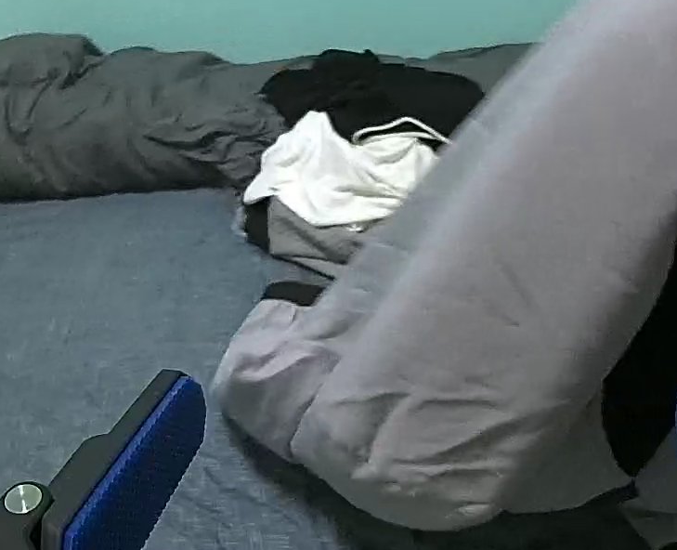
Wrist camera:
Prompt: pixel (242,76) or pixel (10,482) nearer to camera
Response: pixel (10,482)

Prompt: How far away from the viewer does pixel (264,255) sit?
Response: 84.4cm

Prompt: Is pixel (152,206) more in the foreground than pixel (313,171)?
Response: nope

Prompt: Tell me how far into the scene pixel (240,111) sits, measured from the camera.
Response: 95.1cm

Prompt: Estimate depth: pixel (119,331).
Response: 69.8cm

